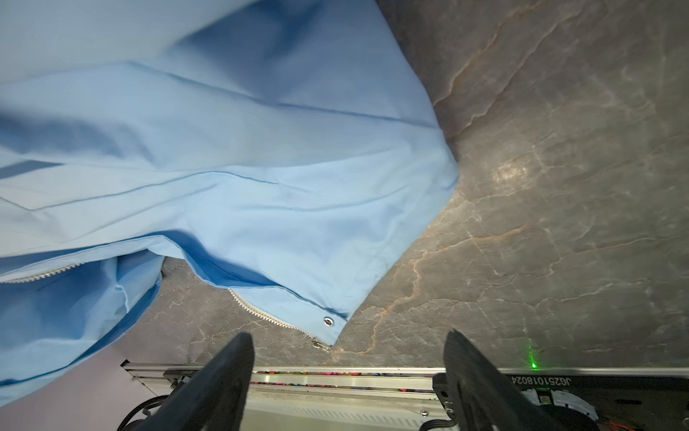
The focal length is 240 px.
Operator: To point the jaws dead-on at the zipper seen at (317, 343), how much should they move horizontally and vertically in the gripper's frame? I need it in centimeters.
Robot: left by 3.4 cm, down by 17.7 cm
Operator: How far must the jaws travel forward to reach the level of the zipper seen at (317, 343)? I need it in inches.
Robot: 5.0 in
